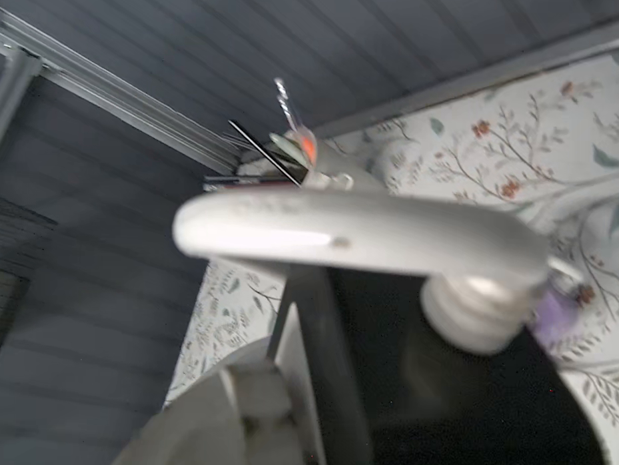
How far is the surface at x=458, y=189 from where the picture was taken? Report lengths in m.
Around 0.430 m.
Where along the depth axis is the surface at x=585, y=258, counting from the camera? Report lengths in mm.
Around 322 mm.
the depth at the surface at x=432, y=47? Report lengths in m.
Around 0.477 m.
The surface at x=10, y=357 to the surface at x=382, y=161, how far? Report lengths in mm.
Around 600 mm.
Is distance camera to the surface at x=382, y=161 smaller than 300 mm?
No.
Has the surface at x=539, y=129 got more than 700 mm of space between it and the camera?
No.
